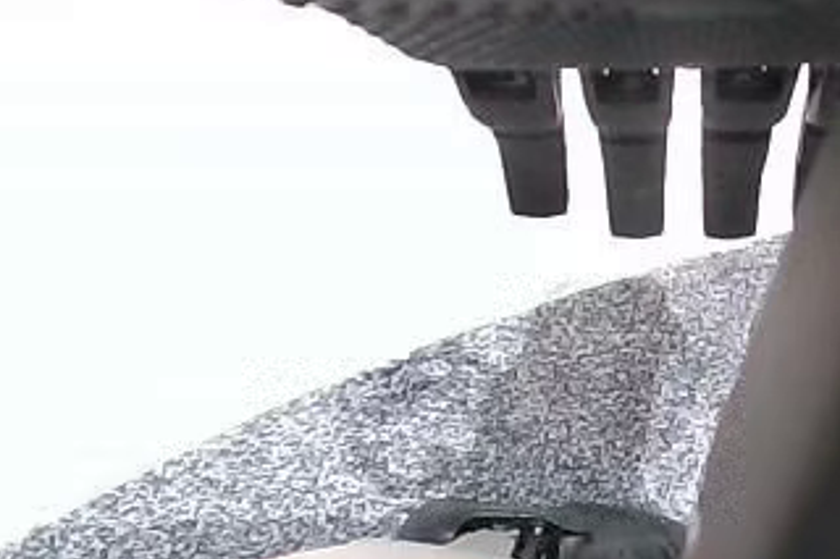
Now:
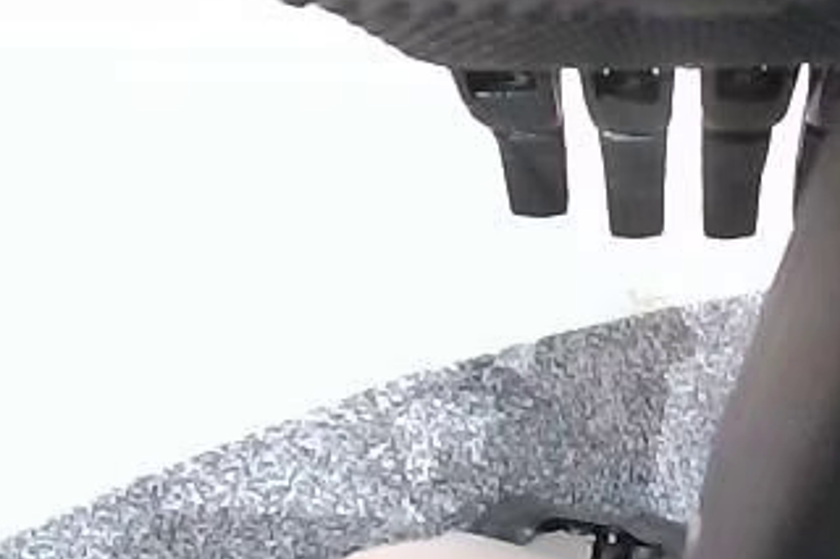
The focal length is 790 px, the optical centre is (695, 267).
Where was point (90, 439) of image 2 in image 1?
out of view
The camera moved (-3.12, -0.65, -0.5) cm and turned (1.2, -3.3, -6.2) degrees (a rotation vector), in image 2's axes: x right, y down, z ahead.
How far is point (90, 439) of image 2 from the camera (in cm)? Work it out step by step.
Match in image 1: out of view, so can't triangulate
Depth: about 45.9 cm
